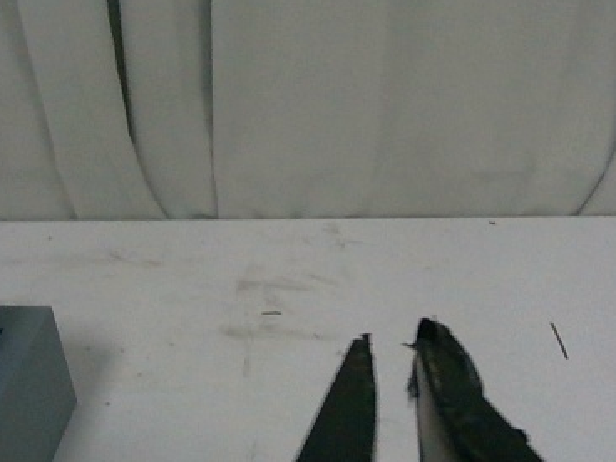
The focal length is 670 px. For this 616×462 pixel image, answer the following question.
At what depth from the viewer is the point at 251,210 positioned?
2.030 feet

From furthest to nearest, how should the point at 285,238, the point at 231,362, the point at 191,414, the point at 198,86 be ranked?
the point at 285,238 > the point at 198,86 > the point at 231,362 > the point at 191,414

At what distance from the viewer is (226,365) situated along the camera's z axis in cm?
46.7

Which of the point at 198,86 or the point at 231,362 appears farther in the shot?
the point at 198,86

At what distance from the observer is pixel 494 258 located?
57.0 centimetres

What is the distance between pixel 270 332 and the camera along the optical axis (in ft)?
1.62

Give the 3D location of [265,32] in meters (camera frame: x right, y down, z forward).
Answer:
(-0.032, -0.147, 0.488)

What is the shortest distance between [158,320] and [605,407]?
0.32 meters

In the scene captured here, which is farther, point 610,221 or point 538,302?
point 610,221

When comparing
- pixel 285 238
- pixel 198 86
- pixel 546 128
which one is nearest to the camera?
pixel 198 86

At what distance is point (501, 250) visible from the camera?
1.911 ft

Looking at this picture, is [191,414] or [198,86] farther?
[198,86]

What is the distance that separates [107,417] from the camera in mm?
428

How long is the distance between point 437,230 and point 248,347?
222 mm

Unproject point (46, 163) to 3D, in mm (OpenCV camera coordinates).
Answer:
(-228, -59, 577)

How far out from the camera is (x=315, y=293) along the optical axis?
0.53m

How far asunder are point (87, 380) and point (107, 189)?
19.7cm

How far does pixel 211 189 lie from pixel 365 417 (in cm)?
53.0

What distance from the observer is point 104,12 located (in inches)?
18.54

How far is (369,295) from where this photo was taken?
53.0 centimetres

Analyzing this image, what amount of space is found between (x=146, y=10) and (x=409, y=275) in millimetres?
290

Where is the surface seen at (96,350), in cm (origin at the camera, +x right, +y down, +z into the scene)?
(-15.1, 8.5, 47.9)

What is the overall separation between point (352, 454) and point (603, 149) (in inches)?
22.27
